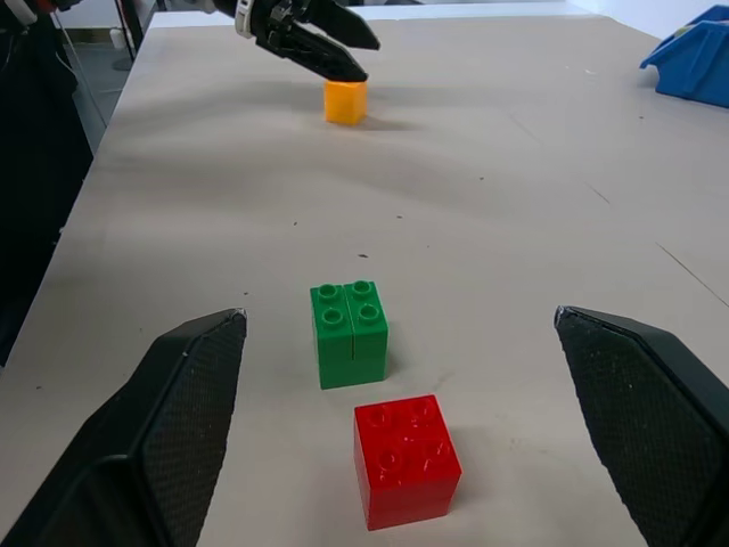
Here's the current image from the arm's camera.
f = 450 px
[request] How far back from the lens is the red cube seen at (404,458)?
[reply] 13.8 cm
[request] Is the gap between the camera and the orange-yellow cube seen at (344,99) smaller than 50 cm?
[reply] Yep
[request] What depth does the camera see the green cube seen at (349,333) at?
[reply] 18.0 cm
